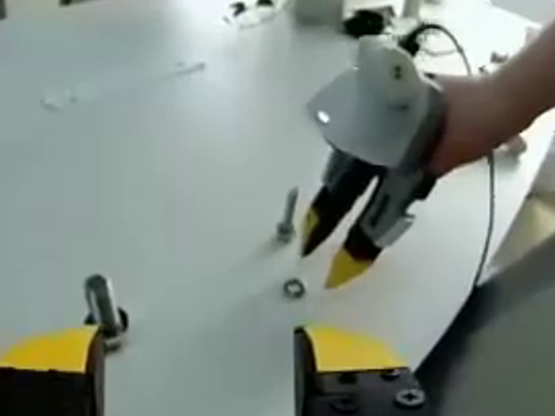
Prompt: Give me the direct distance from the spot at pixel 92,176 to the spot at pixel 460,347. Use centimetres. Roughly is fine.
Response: 43 cm

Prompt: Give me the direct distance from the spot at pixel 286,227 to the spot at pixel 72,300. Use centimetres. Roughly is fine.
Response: 21 cm

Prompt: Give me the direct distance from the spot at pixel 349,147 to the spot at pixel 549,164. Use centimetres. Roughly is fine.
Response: 228 cm

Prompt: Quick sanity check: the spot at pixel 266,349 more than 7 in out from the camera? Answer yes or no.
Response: Yes

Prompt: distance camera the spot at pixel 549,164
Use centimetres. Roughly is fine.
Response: 202 cm

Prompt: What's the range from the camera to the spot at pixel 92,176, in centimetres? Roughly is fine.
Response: 47 cm

